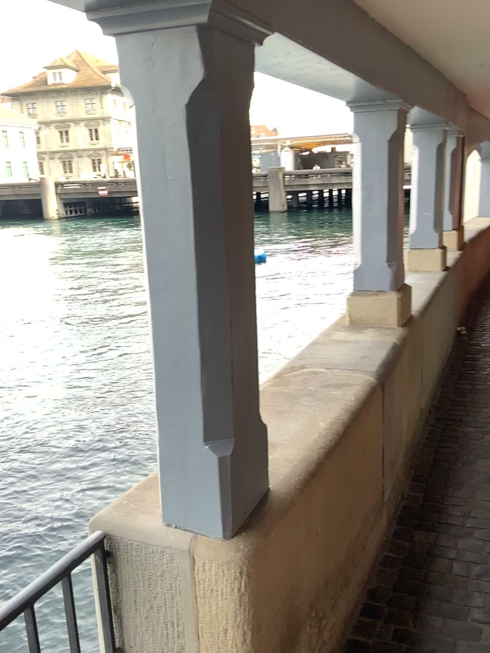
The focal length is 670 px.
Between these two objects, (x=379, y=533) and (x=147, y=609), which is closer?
(x=147, y=609)

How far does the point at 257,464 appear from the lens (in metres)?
1.72

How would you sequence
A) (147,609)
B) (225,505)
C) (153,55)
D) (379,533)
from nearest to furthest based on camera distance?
(153,55) → (225,505) → (147,609) → (379,533)

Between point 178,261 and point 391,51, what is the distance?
193cm

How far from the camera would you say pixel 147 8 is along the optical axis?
48.3 inches

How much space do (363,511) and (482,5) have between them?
193 cm

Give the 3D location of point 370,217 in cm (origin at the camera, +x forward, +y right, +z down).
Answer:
(337, 63, -55)

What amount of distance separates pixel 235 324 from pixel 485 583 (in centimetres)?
168

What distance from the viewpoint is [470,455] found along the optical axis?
3.56 m

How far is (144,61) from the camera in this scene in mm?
1369

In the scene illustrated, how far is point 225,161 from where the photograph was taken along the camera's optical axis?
1405mm

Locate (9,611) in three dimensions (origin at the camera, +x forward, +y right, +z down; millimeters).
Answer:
(1389, -491, 596)

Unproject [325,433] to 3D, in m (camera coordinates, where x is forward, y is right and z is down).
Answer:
(2.14, 0.26, 0.34)

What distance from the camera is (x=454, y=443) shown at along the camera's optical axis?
3737 millimetres

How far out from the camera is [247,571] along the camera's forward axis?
1571 millimetres

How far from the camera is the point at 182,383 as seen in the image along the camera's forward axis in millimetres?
1493

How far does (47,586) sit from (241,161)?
1.05 metres

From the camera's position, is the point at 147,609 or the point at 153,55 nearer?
the point at 153,55

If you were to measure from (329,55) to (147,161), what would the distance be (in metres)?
0.91

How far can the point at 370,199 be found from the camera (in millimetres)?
3361

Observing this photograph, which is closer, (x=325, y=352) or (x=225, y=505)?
(x=225, y=505)

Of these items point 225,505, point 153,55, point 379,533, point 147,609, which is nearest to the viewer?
point 153,55

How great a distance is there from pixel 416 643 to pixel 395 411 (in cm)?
127
